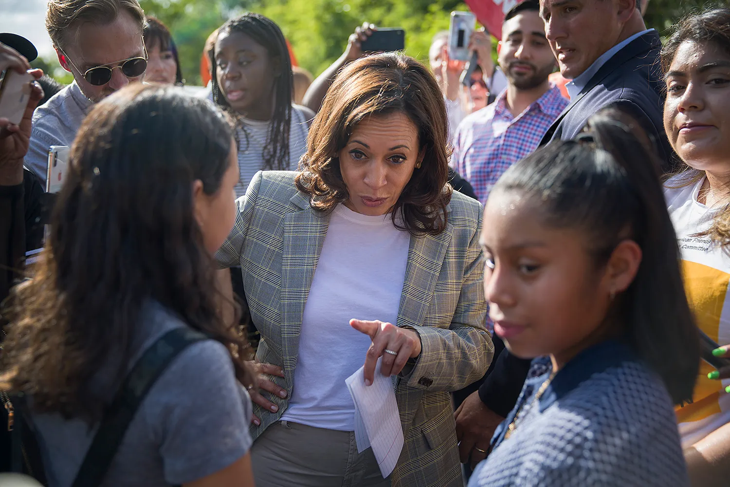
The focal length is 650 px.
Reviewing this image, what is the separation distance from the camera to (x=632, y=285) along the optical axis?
1392 millimetres

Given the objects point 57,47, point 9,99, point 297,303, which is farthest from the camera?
point 57,47

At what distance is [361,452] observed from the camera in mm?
2193

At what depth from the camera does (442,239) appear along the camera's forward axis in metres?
2.40

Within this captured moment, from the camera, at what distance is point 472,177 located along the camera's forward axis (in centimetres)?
468

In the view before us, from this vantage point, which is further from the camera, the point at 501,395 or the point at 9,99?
the point at 501,395

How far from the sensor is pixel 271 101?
4.00m

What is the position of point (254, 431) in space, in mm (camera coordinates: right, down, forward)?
(-386, 653, 2264)

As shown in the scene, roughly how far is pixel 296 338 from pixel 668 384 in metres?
1.22

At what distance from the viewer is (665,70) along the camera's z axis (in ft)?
7.94

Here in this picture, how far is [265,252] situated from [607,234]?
1.32 metres

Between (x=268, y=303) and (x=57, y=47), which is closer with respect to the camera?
(x=268, y=303)

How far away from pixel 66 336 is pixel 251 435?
3.55 ft

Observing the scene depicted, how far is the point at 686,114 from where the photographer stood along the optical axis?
217 centimetres

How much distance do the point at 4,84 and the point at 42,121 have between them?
111 cm

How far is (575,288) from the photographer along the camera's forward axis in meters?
1.36

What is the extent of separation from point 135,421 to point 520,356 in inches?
32.6

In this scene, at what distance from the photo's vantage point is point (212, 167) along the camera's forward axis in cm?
142

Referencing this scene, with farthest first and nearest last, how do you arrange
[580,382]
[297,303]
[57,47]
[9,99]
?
[57,47] → [297,303] → [9,99] → [580,382]

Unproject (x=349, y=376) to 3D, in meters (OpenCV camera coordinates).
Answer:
(-0.05, 0.45, 2.19)

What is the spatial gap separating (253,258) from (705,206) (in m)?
1.53

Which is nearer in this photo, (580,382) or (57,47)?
(580,382)

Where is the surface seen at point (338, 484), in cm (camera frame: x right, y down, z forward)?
(-9, 82, 222)
